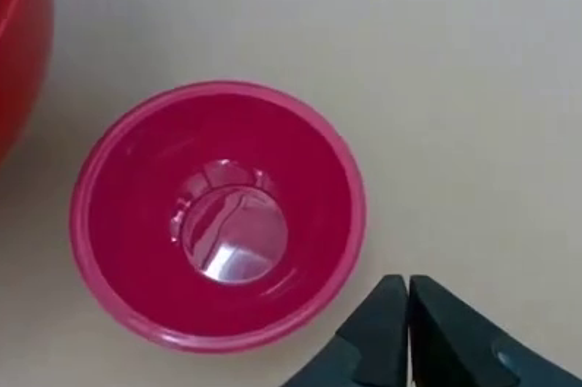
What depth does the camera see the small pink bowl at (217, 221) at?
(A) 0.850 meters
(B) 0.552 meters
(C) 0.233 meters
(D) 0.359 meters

(C) 0.233 meters

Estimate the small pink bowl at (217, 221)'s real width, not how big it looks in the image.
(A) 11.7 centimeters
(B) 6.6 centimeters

(A) 11.7 centimeters

